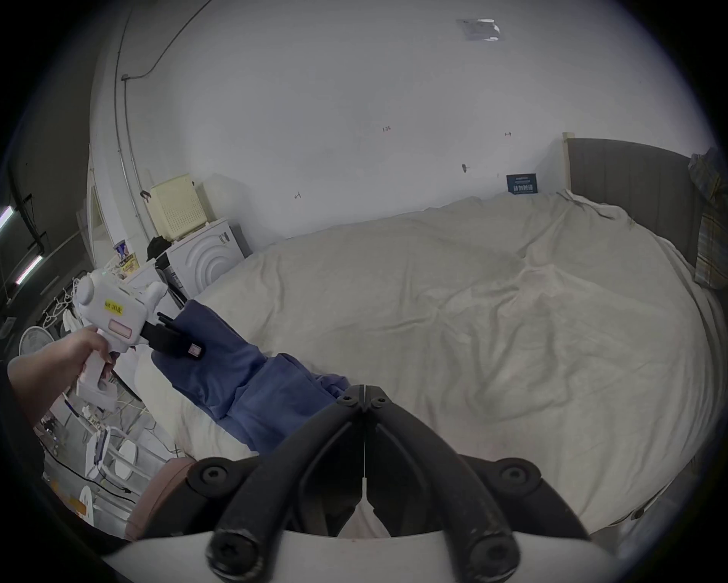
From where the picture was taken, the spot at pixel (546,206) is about 23.6 inches away.
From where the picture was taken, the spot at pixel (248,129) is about 40.7 inches away.
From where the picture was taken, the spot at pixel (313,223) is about 52.3 inches away.
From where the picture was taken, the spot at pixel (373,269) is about 22.7 inches away.
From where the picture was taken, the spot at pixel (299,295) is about 22.6 inches away.
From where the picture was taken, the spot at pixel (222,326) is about 12.3 inches away.
